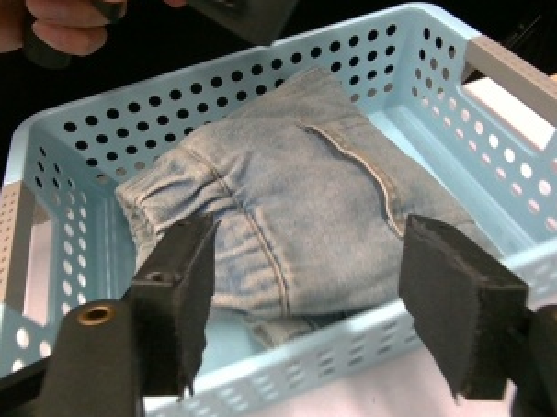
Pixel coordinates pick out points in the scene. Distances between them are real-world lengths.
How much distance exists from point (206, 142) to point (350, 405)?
0.160m

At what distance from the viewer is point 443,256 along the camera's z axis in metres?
0.081

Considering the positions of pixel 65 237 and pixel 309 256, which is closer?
pixel 309 256

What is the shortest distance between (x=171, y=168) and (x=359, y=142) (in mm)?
107

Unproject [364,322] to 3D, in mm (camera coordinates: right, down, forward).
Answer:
(31, 41, 143)

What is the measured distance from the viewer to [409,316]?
16.0 centimetres

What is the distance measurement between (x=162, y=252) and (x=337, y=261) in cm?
11.5

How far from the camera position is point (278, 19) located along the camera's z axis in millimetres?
159

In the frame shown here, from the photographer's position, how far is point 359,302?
0.180m

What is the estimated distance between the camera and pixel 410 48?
306 millimetres

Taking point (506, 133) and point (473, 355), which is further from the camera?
point (506, 133)

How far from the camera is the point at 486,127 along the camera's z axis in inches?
10.11

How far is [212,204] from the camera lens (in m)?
0.204

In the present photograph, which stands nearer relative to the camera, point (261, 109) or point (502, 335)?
point (502, 335)

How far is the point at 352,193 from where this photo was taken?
0.655 feet

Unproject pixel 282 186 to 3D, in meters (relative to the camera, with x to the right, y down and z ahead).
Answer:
(0.002, -0.011, 0.206)

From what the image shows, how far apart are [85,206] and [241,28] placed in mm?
187

